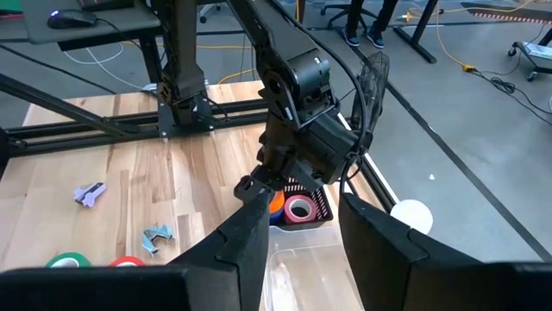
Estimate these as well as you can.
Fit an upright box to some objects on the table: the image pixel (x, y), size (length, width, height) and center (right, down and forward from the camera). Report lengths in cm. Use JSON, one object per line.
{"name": "purple plastic clamp", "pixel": [86, 197], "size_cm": [4.9, 3.3, 2.4], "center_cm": [-35.2, 7.3, 53.6]}

